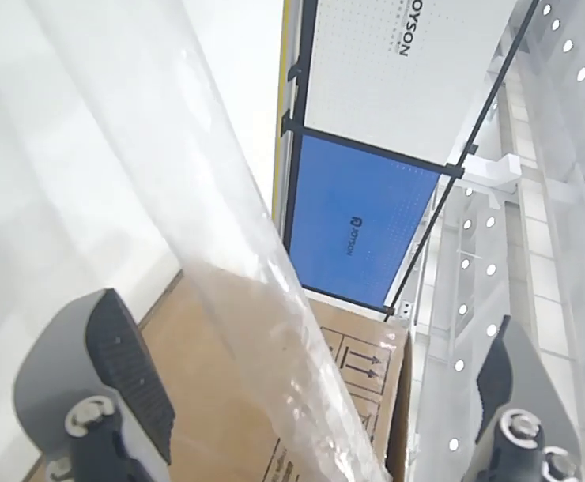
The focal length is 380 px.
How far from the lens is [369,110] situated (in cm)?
226.7

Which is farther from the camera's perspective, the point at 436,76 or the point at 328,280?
the point at 328,280

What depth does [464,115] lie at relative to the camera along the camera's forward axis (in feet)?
6.874

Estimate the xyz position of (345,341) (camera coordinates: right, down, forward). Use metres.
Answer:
(0.034, 0.063, 0.232)

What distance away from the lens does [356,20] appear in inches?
79.82

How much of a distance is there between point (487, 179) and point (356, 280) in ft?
15.034

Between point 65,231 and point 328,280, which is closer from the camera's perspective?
point 65,231

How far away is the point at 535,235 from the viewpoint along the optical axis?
6.024 metres

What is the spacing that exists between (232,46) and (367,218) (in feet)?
8.279

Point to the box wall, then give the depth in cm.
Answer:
(209, 389), 20.4 cm

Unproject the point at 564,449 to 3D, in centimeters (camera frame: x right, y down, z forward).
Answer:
(5.9, 4.5, 7.2)

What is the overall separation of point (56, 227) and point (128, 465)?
11.7 centimetres

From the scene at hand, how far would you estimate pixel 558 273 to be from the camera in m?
5.706

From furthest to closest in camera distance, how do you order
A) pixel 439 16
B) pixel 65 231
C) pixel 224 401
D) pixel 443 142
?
1. pixel 443 142
2. pixel 439 16
3. pixel 224 401
4. pixel 65 231

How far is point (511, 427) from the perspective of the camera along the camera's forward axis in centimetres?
7.5

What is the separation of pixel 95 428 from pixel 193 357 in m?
0.150

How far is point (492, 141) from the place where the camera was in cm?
700.5

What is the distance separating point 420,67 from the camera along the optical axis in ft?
6.699
